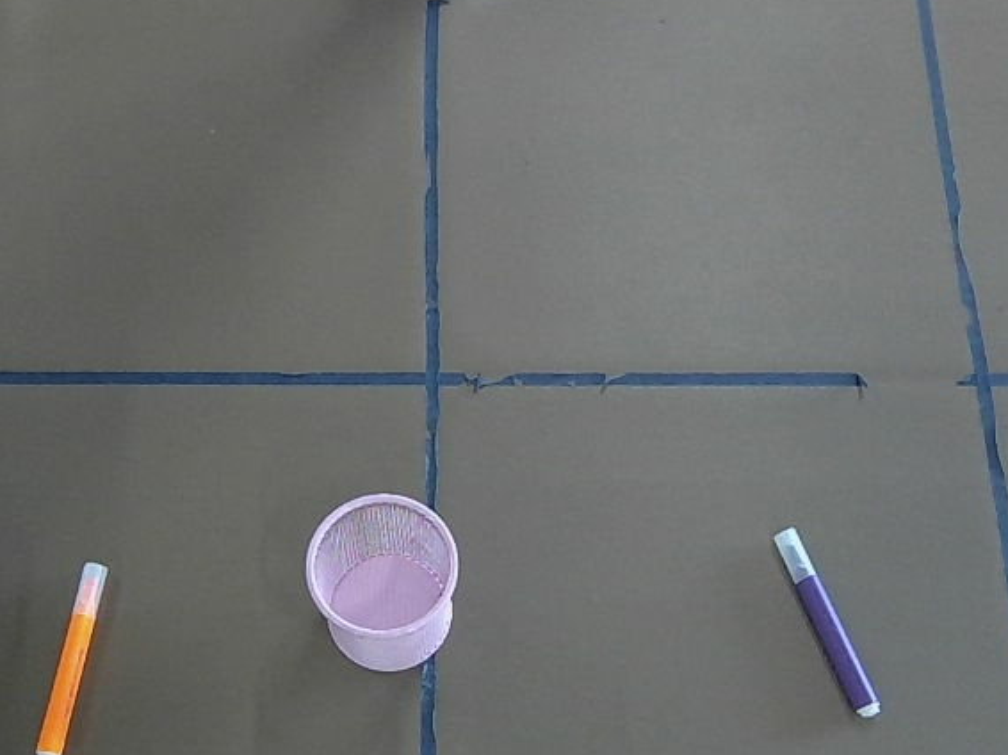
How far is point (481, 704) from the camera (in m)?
0.818
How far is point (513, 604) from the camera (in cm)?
83.8
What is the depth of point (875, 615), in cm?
83.7
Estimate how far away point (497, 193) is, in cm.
95.3
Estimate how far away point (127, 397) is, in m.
0.891
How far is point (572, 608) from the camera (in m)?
0.834
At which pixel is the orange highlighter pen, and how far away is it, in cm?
(63, 697), 80.3 cm
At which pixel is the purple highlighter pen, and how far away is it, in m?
(825, 622), 0.827 m
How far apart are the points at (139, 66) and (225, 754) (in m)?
0.556
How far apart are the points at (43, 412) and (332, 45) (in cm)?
37.9
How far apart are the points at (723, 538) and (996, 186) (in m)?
0.377
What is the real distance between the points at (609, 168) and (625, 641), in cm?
38.1
